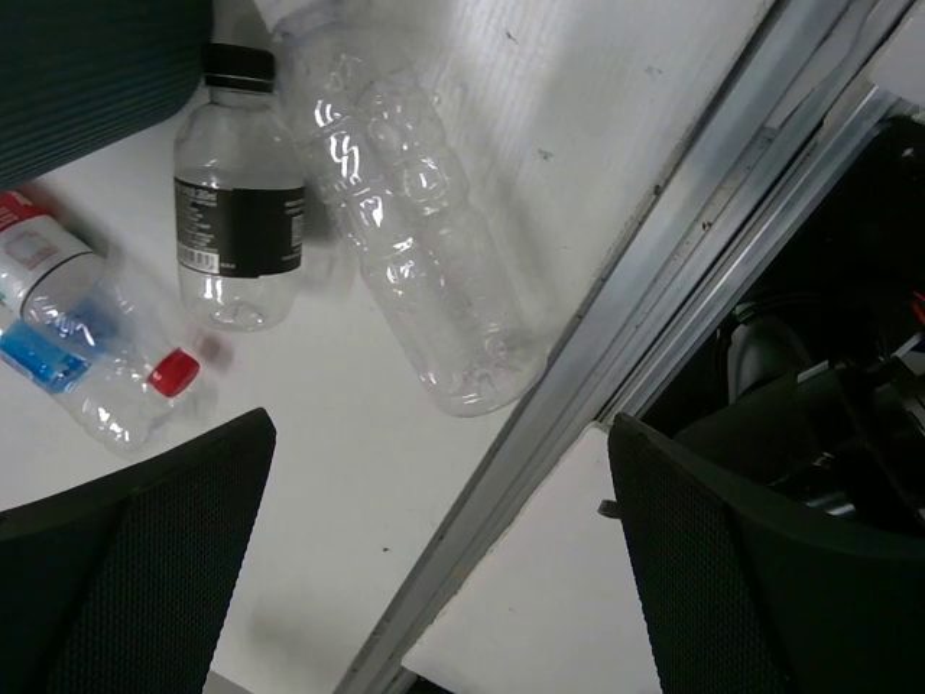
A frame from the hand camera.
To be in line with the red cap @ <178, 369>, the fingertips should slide 7.7 in to the left.
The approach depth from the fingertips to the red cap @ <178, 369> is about 6.3 in.
